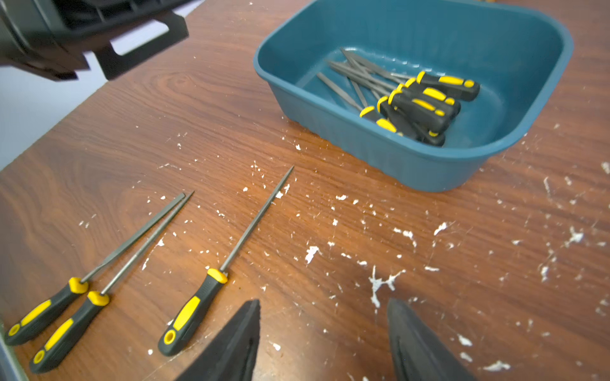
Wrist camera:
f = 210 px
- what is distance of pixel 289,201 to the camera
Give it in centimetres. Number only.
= 21.4
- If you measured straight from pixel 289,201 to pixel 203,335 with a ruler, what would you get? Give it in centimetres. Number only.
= 12.5
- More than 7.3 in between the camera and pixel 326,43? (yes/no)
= yes
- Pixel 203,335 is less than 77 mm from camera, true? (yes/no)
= no
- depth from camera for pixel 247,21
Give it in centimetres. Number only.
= 45.3
